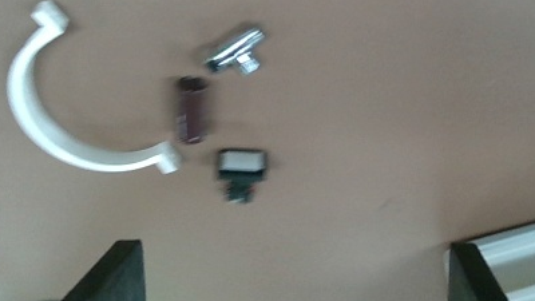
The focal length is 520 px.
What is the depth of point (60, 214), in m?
0.56
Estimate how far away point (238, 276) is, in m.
0.63
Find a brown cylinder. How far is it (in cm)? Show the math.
Pixel: (193, 88)
Edge pixels: (192, 76), (192, 143)
Size in pixels = 143 - 76 = 67 px
Actual size ≈ 6.6 cm
Depth = focal length × actual size / size in pixels = 520 × 6.6 / 67 = 51.2 cm
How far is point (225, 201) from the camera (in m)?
0.58
